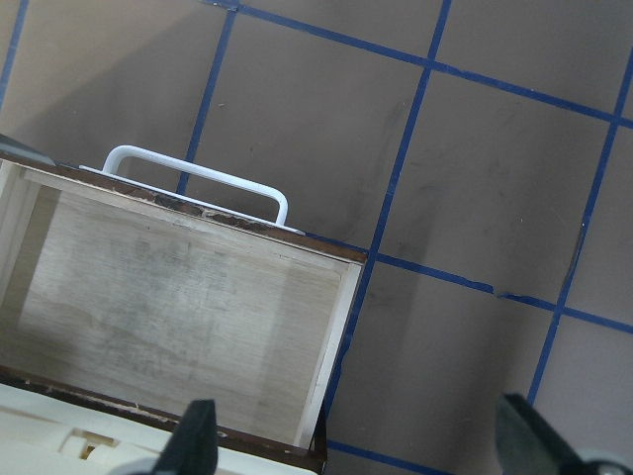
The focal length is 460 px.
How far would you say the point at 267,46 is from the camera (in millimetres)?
545

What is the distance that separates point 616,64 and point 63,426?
0.673 meters

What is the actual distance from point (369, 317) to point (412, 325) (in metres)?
0.054

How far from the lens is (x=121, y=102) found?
1.796 ft

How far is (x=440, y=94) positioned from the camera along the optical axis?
0.547m

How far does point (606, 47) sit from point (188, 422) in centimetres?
63.0

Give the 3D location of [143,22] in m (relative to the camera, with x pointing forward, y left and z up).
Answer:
(0.544, 0.206, 0.258)

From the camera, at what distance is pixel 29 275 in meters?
0.431

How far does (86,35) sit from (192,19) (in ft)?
0.419

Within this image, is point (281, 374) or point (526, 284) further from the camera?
point (526, 284)

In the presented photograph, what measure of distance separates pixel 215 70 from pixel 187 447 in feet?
1.664

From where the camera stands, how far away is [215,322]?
1.430 ft

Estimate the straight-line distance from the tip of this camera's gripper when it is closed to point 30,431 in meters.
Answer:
0.264

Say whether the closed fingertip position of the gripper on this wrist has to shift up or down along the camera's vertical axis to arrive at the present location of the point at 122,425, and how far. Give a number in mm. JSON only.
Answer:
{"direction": "down", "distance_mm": 80}

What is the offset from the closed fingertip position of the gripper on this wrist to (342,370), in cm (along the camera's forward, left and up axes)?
(40.0, -1.8, -10.2)

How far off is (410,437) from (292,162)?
366 millimetres

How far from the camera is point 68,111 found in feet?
1.796

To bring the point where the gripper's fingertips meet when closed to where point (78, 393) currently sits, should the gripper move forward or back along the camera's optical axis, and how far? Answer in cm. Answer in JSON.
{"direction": "forward", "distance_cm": 19.0}

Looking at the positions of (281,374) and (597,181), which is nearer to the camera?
(281,374)

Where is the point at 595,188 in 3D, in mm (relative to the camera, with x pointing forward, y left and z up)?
(552, -335, 61)

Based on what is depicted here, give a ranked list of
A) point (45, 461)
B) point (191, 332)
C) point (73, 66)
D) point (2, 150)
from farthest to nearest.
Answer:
point (73, 66), point (191, 332), point (2, 150), point (45, 461)

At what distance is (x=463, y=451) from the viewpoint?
0.565 m

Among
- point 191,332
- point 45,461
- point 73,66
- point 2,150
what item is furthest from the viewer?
point 73,66

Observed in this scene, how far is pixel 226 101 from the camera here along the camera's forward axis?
548 millimetres

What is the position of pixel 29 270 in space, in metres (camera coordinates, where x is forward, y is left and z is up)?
(0.431, 0.272, -0.029)

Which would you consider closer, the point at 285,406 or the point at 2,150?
the point at 2,150

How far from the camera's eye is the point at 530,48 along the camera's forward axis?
54.5cm
